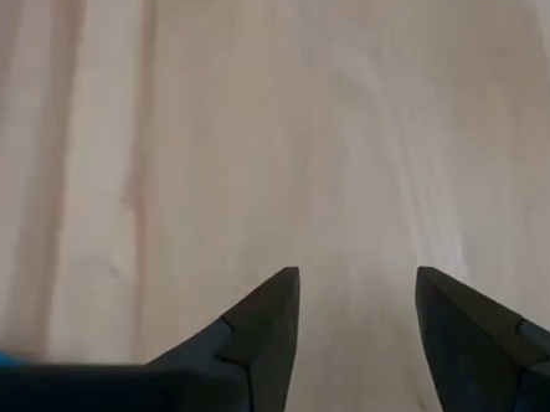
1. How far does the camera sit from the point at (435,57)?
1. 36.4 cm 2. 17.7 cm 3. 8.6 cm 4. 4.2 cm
2
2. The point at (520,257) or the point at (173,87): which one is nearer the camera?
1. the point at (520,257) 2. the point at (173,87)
1
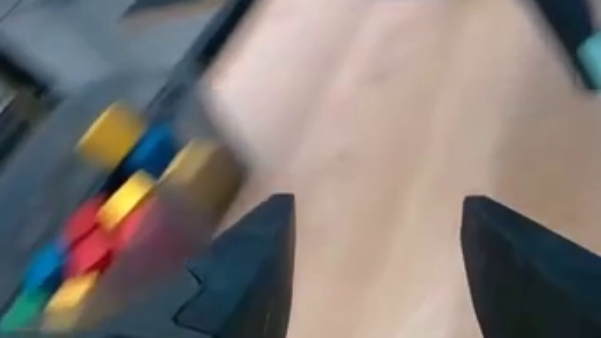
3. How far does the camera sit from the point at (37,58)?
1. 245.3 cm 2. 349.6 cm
2
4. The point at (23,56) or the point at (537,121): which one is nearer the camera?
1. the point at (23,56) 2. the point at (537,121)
2
